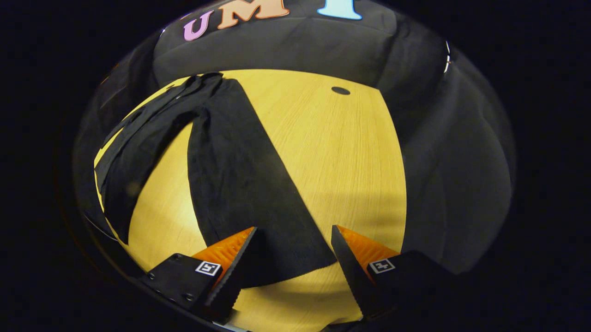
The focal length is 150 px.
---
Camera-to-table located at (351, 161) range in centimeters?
23.7 cm from the camera.
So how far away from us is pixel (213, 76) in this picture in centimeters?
Estimated at 37.9 cm.
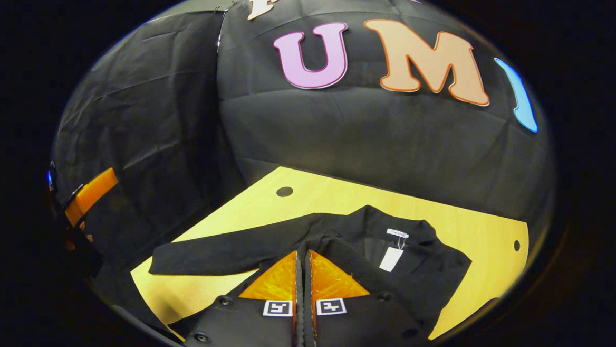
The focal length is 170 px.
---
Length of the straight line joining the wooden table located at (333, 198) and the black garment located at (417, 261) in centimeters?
Roughly 31.1 cm.
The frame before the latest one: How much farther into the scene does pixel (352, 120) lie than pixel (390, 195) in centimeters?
Looks like 8.1 cm.
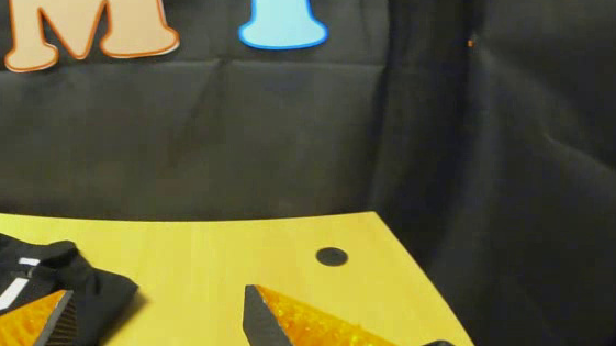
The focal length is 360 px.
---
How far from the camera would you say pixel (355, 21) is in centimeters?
65.8 cm or so.
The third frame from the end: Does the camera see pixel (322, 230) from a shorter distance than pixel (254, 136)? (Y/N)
Y
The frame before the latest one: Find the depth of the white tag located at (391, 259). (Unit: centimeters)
The depth is 27.8 cm.
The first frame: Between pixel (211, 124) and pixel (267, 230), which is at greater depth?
Pixel (211, 124) is more distant.
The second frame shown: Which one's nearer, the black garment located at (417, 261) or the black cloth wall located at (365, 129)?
That would be the black garment.
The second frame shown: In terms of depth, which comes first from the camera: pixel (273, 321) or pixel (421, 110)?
Pixel (273, 321) is nearer.
